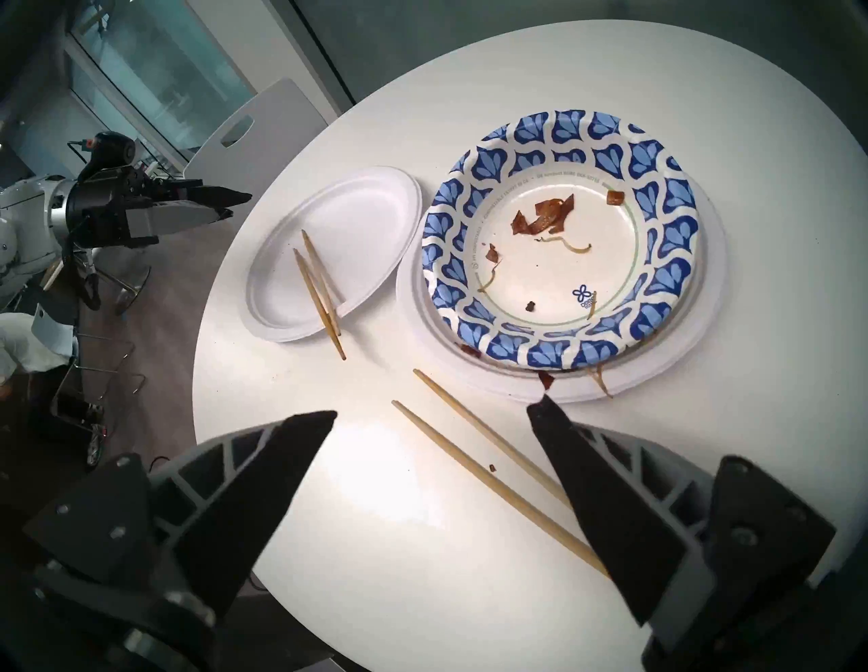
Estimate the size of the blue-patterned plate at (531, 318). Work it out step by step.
True size ≈ 17.7 cm
Edge pixels: (422, 239), (697, 239)
Size in pixels = 697 - 422 = 275 px
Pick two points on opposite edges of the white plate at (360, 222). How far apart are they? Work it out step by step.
True size ≈ 25.3 cm
Edge pixels: (241, 317), (420, 189)
Size in pixels = √((420 - 241)² + (317 - 189)²) = 220 px
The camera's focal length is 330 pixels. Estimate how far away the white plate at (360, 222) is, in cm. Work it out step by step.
Depth = focal length · true size / size in pixels = 330 · 25.3 / 220 = 38.0 cm
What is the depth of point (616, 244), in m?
0.22
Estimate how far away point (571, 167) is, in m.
0.24
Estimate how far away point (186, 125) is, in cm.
289.8
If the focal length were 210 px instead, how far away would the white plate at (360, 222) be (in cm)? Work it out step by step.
Depth = focal length · true size / size in pixels = 210 · 25.3 / 220 = 24.1 cm
